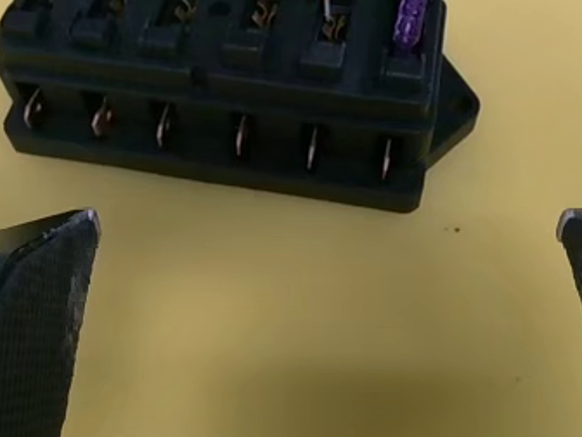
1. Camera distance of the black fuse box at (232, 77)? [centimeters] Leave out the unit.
13.1
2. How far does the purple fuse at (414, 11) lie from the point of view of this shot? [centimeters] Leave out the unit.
12.9
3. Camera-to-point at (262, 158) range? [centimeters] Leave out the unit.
14.4
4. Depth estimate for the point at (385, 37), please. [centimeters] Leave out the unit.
13.3
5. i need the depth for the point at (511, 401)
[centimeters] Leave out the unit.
12.5
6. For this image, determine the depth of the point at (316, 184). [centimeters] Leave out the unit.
14.2
